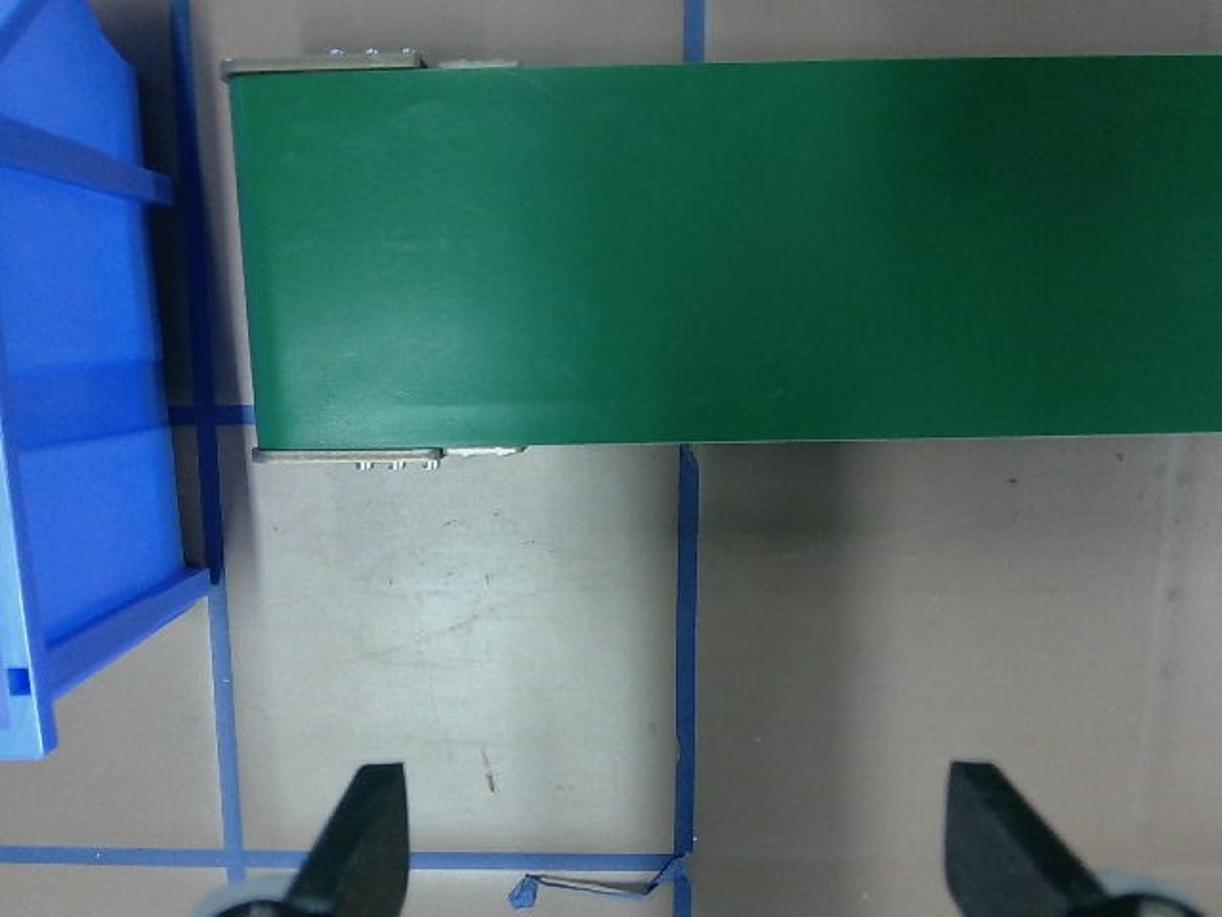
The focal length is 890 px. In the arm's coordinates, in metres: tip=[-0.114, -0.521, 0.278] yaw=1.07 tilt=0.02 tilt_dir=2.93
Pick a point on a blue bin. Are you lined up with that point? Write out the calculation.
Blue bin: at (96, 577)
Where the gripper would land: (648, 522)
Gap right in the image ≈ -0.230 m
Gap up in the image ≈ -0.004 m
Image right, in the arm's axes = (cos(yaw), sin(yaw)) = (cos(1.07), sin(1.07)) = (0.480, 0.877)
Image up, in the arm's axes = (-sin(yaw), cos(yaw)) = (-0.877, 0.480)
Move = gap right × image right + gap up × image up = -0.230 × (0.480, 0.877) + (-0.004) × (-0.877, 0.480) = (-0.107, -0.204) m
Target = tip + move = (-0.114, -0.521) + (-0.107, -0.204) = (-0.221, -0.725) m
Distance to move = √((-0.107)² + (-0.204)²) = 0.230 m
Lined up (within 0.02 m)? 0.230 ≥ 0.02, so no
